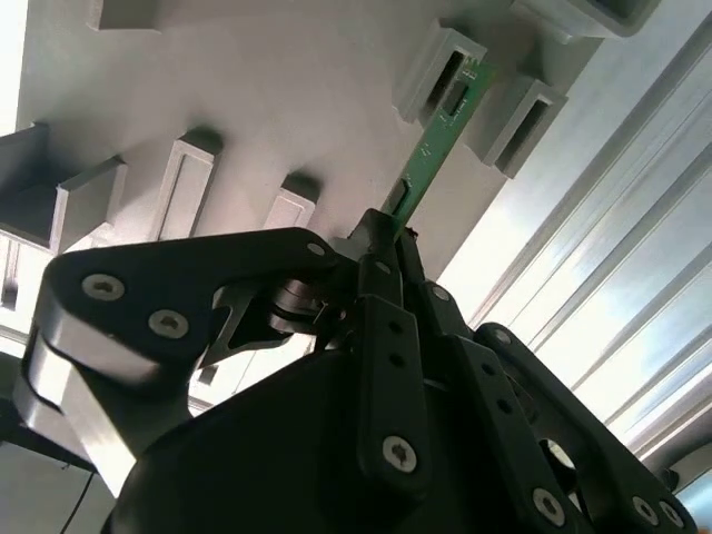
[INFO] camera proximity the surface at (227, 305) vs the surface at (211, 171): The surface at (227, 305).
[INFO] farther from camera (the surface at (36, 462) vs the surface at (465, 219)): The surface at (36, 462).
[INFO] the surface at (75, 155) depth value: 19.9 centimeters.
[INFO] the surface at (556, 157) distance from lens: 19.8 centimeters.
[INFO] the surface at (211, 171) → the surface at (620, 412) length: 27.8 centimeters.
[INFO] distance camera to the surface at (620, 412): 27.5 centimeters.
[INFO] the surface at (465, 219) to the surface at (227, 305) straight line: 14.0 centimeters.
